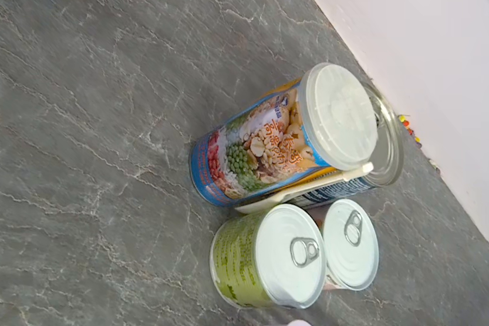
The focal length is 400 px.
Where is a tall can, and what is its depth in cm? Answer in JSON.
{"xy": [306, 133], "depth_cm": 24.2}
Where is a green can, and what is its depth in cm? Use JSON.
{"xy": [266, 250], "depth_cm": 29.7}
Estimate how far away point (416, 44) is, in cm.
53.3
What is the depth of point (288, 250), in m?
0.31
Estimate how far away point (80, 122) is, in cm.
29.9
